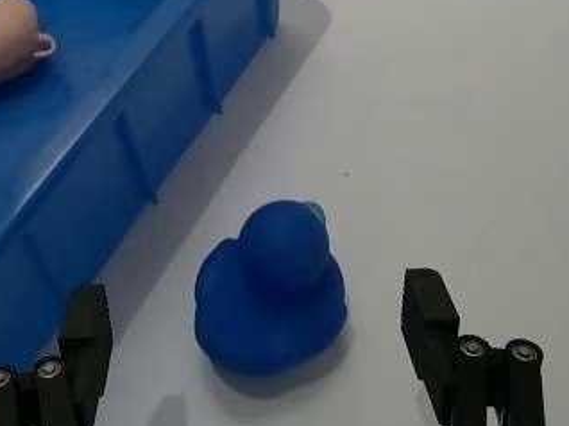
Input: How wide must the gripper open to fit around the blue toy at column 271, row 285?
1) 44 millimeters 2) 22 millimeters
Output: 1
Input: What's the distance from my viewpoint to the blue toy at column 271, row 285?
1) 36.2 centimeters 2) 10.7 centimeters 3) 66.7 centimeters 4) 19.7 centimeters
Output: 4
